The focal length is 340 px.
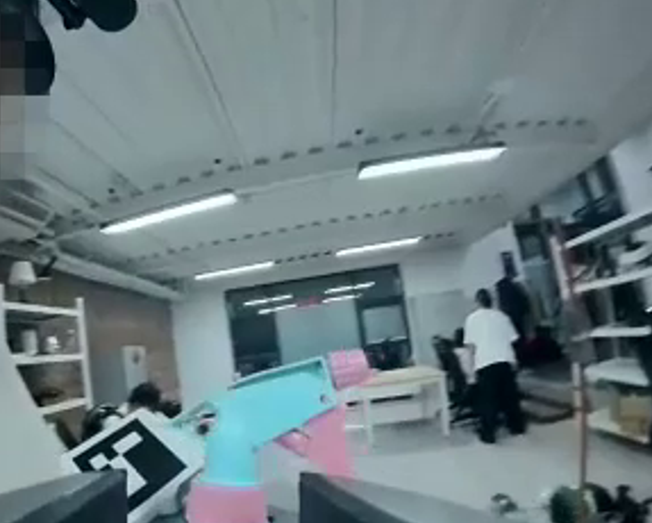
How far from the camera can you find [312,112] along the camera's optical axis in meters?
2.585

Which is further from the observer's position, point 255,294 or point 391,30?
point 255,294

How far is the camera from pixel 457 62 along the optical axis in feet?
7.639

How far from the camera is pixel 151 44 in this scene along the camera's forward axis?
1563 mm

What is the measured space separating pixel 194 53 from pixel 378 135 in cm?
178.6

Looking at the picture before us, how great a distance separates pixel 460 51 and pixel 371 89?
65.3 cm

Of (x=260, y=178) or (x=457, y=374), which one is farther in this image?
(x=457, y=374)

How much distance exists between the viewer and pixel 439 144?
3.259m

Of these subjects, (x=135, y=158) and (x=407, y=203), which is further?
(x=407, y=203)

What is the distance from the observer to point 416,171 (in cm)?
395.4

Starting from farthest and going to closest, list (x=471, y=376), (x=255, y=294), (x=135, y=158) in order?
(x=255, y=294), (x=471, y=376), (x=135, y=158)

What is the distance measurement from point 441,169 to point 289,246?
93.37 inches

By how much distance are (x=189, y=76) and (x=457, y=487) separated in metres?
3.662

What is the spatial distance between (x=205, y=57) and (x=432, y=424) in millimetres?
5017

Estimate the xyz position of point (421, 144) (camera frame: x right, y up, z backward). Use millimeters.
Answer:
(891, 1057, -3234)

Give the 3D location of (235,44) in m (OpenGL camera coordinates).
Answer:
(-0.432, 1.237, -1.769)

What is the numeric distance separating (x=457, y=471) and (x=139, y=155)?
3.961 meters

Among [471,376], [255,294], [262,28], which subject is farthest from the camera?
[255,294]

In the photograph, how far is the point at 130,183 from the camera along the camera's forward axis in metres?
2.781

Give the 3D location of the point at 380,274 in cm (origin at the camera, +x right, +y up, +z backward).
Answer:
(95.4, -21.0, -623.6)

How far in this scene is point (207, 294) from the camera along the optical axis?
5653 millimetres

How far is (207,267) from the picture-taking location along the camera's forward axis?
513.0 cm

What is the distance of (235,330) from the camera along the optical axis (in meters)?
5.685
